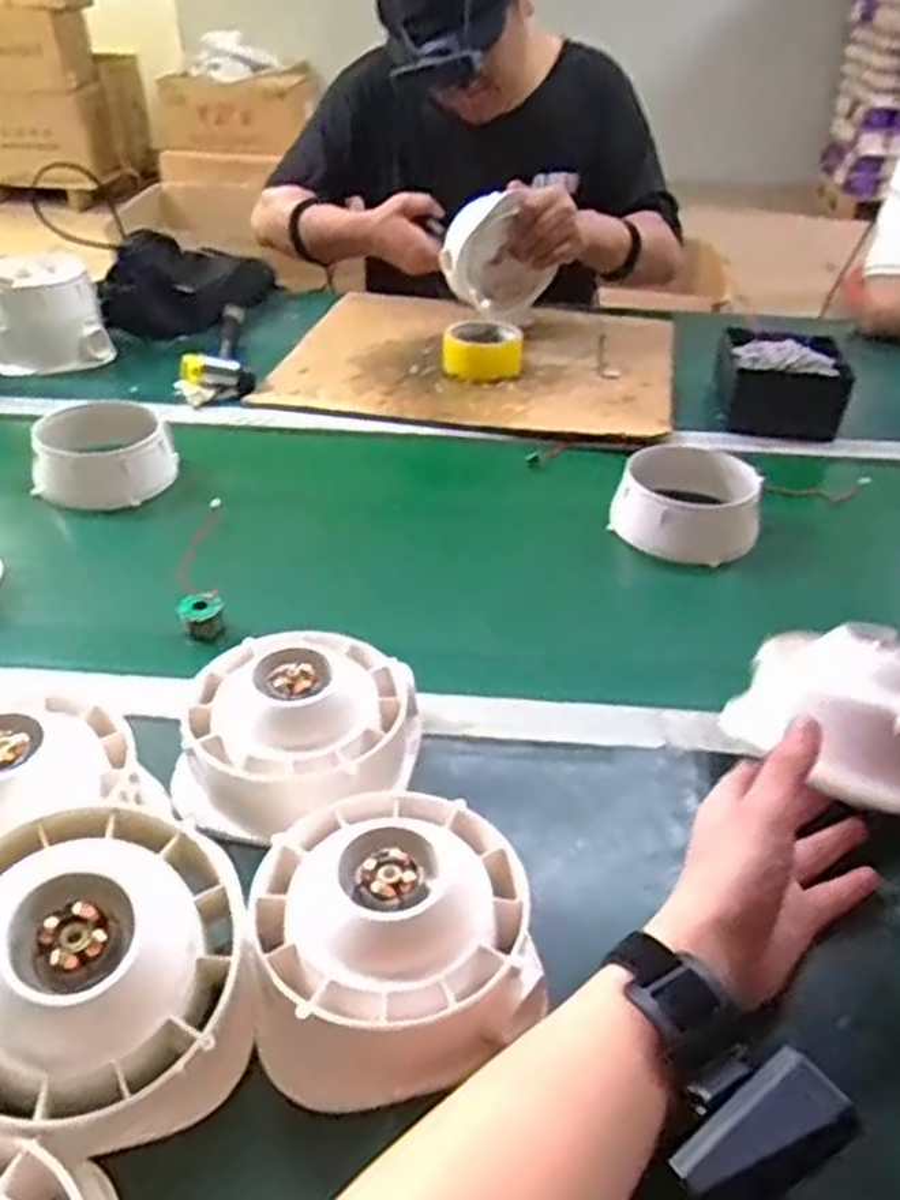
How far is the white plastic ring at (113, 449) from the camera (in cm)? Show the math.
Opposite edges: (32, 457), (179, 457)
Real span ≈ 13.7 cm
Span in pixels = 179 - 32 = 147 px
Focal length ≈ 910 px
Depth = focal length · real span / span in pixels = 910 · 13.7 / 147 = 84.8 cm
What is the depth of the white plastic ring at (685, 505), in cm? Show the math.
Opposite edges: (609, 505), (760, 505)
Real span ≈ 13.2 cm
Span in pixels = 760 - 609 = 151 px
Depth = focal length · real span / span in pixels = 910 · 13.2 / 151 = 79.5 cm
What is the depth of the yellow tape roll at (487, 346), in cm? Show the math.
Opposite edges: (441, 351), (523, 351)
Real span ≈ 9.5 cm
Span in pixels = 523 - 441 = 82 px
Depth = focal length · real span / span in pixels = 910 · 9.5 / 82 = 105.4 cm
